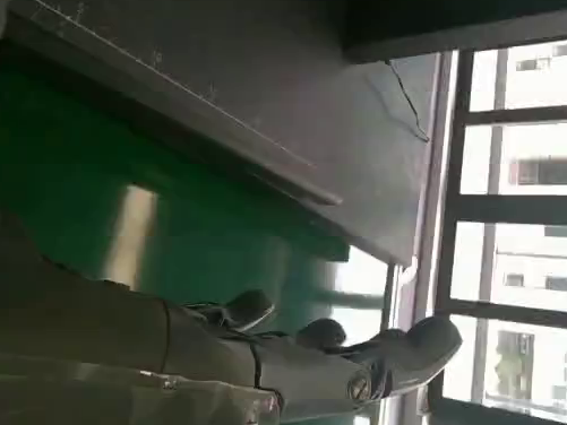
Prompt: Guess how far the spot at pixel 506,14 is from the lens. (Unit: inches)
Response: 14 in.

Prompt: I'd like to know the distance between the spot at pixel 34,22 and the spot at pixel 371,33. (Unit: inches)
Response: 11 in.

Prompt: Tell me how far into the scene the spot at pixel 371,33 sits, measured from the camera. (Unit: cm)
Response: 42 cm.

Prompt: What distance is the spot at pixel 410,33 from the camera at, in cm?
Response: 40 cm.

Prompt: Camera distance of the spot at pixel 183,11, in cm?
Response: 29 cm.

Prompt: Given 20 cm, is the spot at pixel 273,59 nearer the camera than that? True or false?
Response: False.

